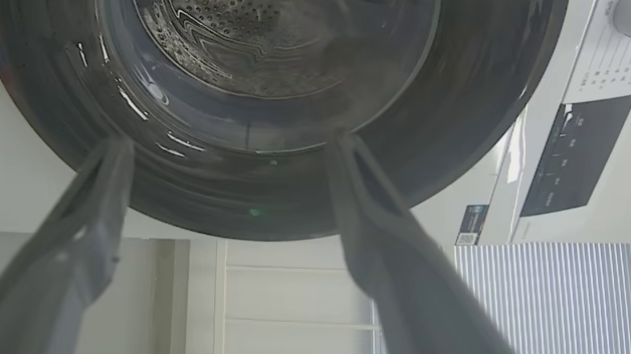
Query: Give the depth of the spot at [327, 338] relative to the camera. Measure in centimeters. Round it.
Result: 212 centimeters.
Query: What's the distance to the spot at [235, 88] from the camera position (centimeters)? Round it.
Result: 53 centimeters.
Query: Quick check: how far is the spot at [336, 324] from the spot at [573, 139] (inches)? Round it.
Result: 68 inches.
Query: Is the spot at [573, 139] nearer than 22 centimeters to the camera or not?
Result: No.
